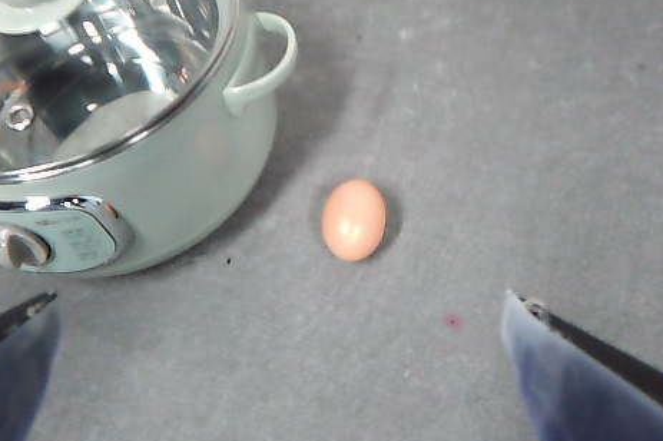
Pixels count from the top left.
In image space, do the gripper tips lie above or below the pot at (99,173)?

below

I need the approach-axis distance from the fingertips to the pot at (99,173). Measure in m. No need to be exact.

0.22 metres

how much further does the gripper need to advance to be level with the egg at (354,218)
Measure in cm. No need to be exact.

27 centimetres

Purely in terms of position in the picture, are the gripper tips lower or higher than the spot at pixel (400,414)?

higher

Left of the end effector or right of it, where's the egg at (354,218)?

right

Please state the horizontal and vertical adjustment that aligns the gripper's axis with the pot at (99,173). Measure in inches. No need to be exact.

4 inches to the left / 2 inches down

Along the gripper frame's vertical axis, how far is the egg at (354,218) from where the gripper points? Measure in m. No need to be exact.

0.10 metres down

